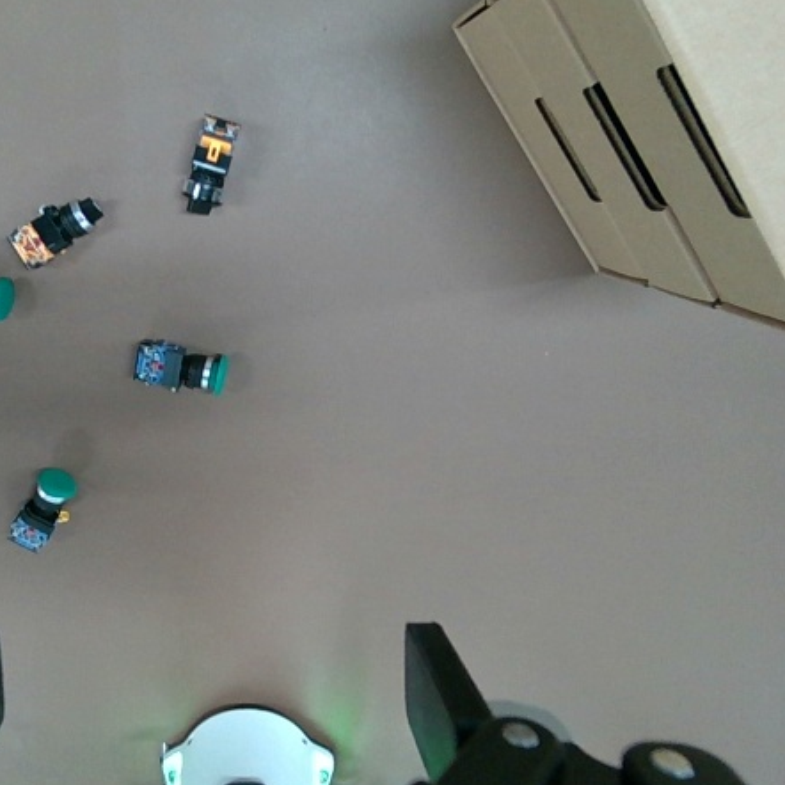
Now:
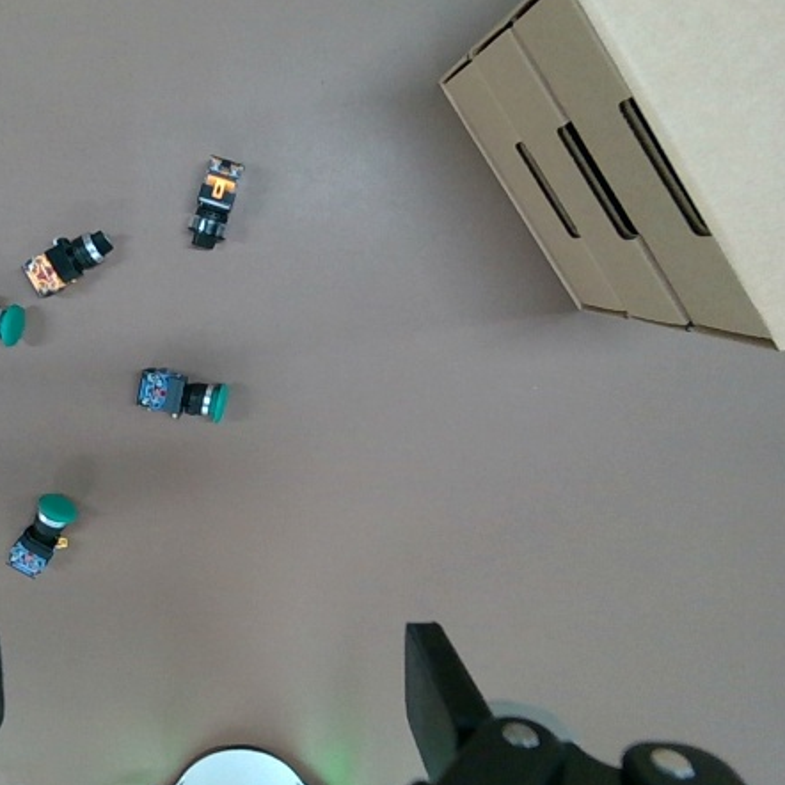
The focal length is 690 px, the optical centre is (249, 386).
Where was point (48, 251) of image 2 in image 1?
[35, 221]
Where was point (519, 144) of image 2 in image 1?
[539, 100]
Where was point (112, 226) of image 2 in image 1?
[101, 191]
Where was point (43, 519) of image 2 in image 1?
[42, 494]
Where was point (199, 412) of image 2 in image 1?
[199, 386]
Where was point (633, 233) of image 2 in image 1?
[661, 204]
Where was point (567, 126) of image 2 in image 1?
[595, 87]
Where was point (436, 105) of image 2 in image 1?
[447, 52]
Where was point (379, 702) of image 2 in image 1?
[383, 663]
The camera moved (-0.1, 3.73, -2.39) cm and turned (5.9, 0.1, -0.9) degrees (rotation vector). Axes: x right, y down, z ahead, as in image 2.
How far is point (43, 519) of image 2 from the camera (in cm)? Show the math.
In image 1: (42, 494)
Lens distortion: small
Corrected for the turn = (42, 494) rotated by (-5.9, -0.1, 0.9) degrees = (34, 565)
Disparity in y = 565 - 519 = 46 px
Pixels from centre = 565 - 386 = 179 px
Depth = (focal length * move down - pixels from centre * move ahead) / disparity = (690 * 3.73 - 179 * (-2.39)) / 46 = (2573.7 - (-427.81)) / 46 = 3001.51 / 46 = 65.3 cm
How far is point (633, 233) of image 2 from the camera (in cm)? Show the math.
In image 1: (661, 204)
Lens distortion: small
Corrected for the turn = (661, 204) rotated by (-5.9, -0.1, 0.9) degrees = (653, 285)
Disparity in y = 285 - 233 = 52 px
Pixels from centre = 285 - 386 = -101 px
Depth = (focal length * move down - pixels from centre * move ahead) / disparity = (690 * 3.73 - (-101) * (-2.39)) / 52 = (2573.7 - 241.39) / 52 = 2332.31 / 52 = 44.9 cm
